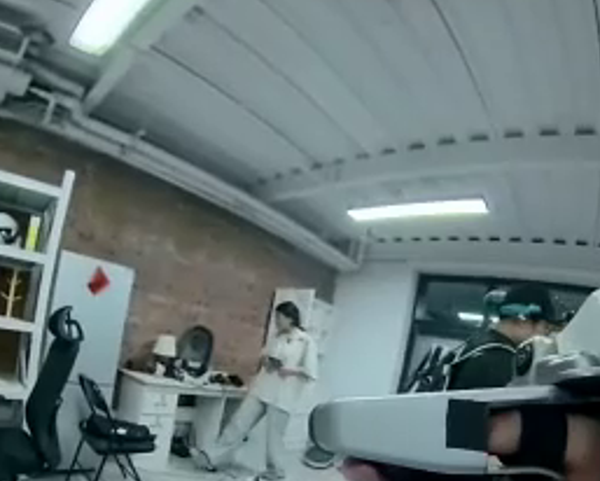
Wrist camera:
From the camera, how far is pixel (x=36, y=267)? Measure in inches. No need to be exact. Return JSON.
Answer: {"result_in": 87}
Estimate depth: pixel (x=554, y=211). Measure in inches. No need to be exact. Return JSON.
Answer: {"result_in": 132}
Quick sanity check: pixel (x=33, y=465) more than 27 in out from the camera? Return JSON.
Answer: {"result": true}
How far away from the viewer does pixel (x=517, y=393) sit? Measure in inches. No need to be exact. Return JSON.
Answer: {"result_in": 5}
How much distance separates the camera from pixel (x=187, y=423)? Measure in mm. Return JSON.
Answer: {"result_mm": 3032}
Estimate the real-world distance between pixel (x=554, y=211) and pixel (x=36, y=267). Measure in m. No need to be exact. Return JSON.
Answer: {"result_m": 4.54}
